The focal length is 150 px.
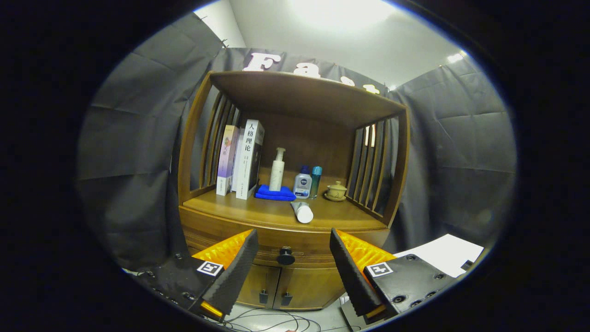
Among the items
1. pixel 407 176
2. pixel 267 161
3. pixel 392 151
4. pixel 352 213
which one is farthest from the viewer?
pixel 392 151

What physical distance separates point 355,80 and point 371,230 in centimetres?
146.7

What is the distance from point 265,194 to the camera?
1.567ft

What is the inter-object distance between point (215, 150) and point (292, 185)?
36.4 centimetres

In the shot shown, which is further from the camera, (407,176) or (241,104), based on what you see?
(407,176)

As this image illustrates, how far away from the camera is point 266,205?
0.42 metres

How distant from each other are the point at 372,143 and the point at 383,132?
0.09m

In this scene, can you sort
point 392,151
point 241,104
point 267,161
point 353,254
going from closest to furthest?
point 353,254 → point 241,104 → point 267,161 → point 392,151

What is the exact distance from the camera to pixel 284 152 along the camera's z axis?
0.65 m

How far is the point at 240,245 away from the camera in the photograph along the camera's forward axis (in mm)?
107

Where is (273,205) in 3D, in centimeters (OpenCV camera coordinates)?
(-7.3, 11.2, 42.1)

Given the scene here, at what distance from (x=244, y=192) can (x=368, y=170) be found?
0.45 meters

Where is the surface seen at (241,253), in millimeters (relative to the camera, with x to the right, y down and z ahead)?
(-42, 70, 91)

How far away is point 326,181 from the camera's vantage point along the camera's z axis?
0.67 m

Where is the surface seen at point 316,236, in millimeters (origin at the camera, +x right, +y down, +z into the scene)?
(41, 163, 303)

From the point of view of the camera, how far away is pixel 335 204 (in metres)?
0.53

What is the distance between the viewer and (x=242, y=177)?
42.6cm

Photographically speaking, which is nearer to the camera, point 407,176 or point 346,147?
point 346,147

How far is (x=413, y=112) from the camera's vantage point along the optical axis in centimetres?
94.7

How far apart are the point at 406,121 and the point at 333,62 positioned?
1.27 m

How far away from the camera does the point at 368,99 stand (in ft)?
1.12

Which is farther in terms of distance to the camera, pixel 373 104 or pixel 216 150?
pixel 216 150

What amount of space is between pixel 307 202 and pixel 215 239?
1.073 ft
